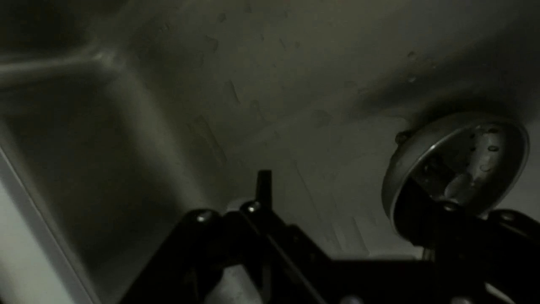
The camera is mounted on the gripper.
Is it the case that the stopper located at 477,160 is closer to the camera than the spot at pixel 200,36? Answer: yes
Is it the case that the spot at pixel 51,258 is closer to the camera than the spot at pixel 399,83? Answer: no
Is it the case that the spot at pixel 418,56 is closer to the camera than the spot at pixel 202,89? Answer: yes
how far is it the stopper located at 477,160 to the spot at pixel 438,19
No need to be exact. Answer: about 8 centimeters
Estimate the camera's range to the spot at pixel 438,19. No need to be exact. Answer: about 17 centimeters
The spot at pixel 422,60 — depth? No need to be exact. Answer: about 18 centimeters
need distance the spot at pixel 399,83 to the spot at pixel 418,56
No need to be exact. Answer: about 2 centimeters
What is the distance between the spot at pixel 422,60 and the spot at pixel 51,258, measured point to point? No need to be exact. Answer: about 31 centimeters
